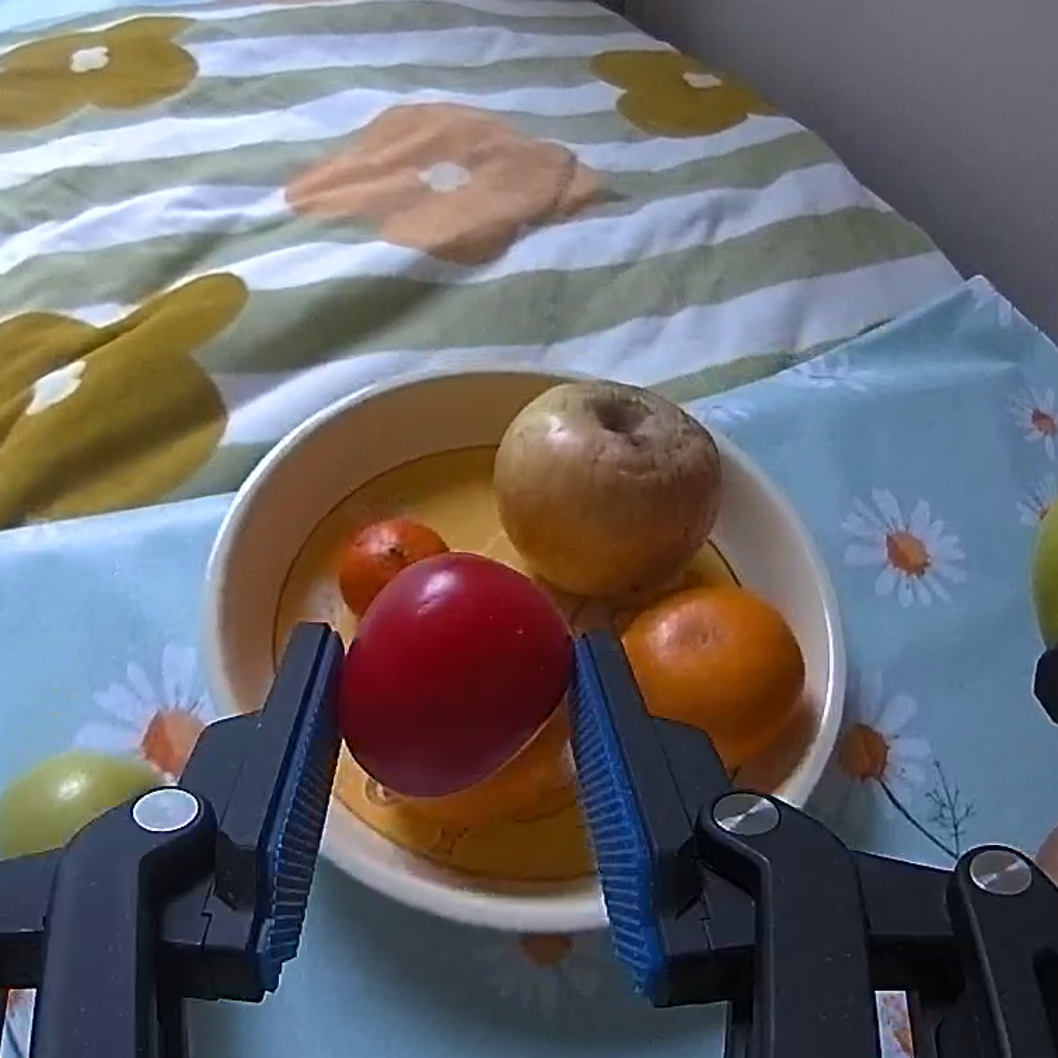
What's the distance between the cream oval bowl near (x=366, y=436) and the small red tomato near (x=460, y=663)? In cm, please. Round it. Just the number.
20
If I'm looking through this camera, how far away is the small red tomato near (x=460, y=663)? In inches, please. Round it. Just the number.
4
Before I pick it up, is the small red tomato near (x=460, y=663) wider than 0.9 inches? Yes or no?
yes
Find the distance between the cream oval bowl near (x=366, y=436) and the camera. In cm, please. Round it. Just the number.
31
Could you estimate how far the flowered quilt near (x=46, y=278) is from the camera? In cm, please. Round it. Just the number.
67
